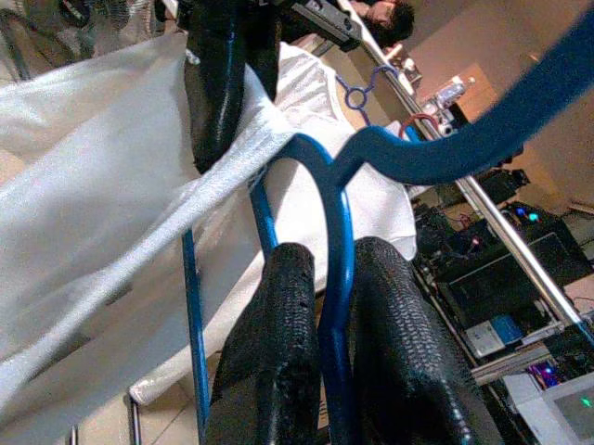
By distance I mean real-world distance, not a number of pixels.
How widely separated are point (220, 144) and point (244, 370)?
0.306 feet

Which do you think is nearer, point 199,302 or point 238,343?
point 238,343

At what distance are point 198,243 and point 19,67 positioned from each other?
47.37 inches

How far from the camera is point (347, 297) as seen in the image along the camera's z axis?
0.08 meters

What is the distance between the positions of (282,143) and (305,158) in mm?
20

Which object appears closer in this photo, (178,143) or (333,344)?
(333,344)

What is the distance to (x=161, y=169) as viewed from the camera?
0.17m

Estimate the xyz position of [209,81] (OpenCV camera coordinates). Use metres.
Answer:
(-0.033, -0.052, 0.139)

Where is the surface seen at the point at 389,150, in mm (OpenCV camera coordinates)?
(16, -12, 64)

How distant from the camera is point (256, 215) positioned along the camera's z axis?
0.421 ft

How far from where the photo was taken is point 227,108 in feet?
0.45

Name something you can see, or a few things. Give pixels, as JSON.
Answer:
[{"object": "blue hanger", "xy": [335, 278]}]

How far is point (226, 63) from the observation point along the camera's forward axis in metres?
0.14

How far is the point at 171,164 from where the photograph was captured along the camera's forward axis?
0.554ft

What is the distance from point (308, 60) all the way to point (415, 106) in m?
0.22

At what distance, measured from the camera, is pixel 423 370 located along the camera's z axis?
0.183ft

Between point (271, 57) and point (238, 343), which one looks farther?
point (271, 57)

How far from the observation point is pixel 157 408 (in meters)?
0.90
